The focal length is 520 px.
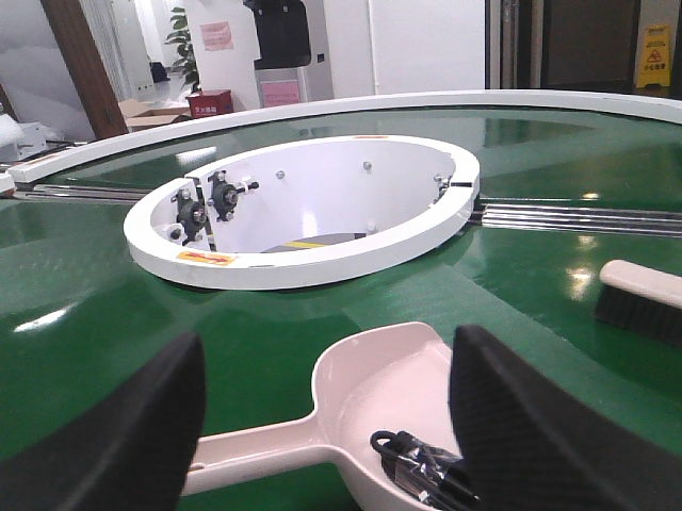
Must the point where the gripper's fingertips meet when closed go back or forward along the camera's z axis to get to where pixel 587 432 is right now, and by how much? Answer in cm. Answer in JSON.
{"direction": "back", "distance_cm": 4.5}

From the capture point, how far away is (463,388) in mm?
111

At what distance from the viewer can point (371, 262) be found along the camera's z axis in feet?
2.12

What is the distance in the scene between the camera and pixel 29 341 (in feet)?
2.01

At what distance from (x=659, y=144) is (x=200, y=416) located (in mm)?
1127

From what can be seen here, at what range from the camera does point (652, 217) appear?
72.5cm

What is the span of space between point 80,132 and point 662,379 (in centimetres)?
197.0

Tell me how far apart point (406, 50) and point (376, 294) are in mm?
3402

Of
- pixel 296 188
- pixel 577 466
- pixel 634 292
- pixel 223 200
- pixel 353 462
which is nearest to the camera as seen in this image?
pixel 577 466

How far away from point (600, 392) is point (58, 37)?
1.87 meters

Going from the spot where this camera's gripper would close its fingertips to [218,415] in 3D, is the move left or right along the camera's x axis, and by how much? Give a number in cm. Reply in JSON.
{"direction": "left", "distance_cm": 9.4}

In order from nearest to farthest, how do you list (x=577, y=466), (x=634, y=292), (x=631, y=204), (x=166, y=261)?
(x=577, y=466) < (x=634, y=292) < (x=166, y=261) < (x=631, y=204)

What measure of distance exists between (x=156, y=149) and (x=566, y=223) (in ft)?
3.71

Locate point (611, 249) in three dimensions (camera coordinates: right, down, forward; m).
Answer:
(0.351, 0.022, 0.655)

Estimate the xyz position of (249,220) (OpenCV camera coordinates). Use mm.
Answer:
(-169, -25, 1157)

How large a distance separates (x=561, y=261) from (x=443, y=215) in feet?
0.51

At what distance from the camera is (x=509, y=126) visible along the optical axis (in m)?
1.27

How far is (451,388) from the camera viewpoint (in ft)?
0.38

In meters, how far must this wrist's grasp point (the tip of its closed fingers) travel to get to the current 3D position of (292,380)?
0.39

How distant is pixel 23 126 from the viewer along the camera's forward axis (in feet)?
5.63

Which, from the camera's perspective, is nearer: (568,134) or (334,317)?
(334,317)

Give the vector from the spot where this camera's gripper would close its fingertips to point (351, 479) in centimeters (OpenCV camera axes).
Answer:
(1.5, 12.5, 21.1)

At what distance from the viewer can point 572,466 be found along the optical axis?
0.220 feet

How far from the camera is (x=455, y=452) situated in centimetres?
39.4

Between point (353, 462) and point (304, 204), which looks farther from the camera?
point (304, 204)

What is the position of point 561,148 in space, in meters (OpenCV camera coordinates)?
(0.470, -0.168, 1.064)

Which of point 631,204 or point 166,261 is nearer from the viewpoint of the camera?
point 166,261
